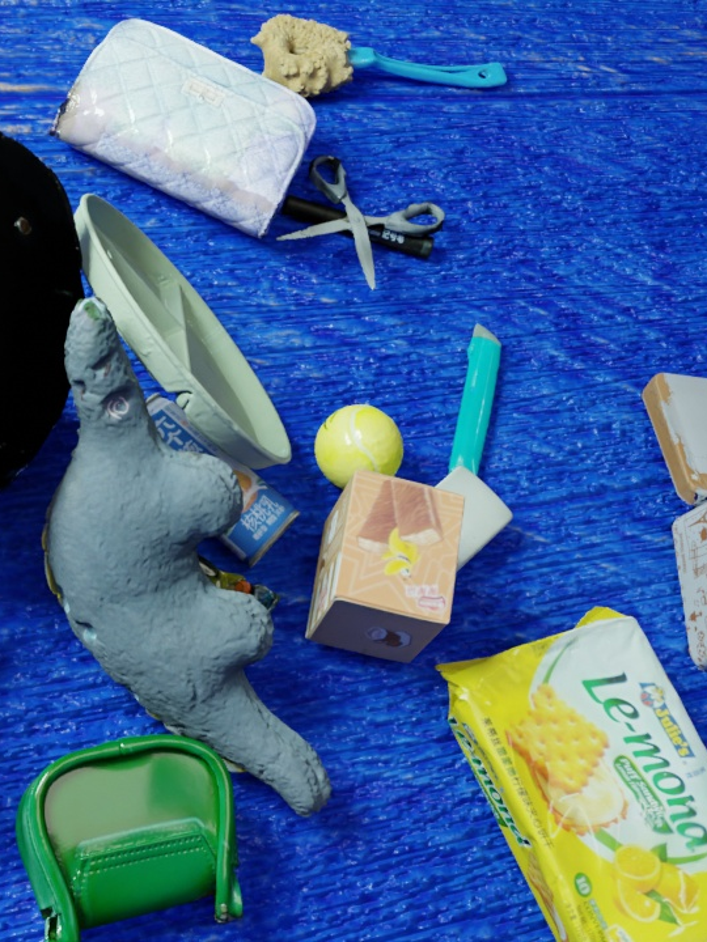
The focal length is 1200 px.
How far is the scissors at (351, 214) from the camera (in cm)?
99.1
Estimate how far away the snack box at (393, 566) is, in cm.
81.6
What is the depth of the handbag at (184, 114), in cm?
98.1
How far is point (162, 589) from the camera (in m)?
0.719
